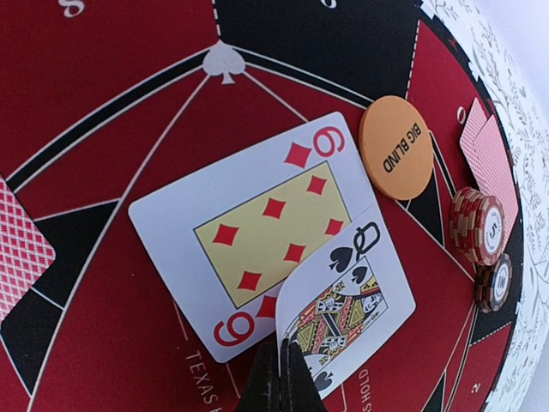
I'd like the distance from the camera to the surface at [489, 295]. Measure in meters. Roughly 0.147 meters from the viewpoint.
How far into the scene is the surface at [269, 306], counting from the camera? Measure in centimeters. 10.0 centimeters, roughly.
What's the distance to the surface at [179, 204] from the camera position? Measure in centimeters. 8.8 centimeters.
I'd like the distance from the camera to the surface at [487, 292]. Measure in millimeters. Its depth is about 148 millimeters.
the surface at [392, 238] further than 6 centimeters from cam Yes.
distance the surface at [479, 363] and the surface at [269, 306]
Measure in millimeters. ~204 millimeters
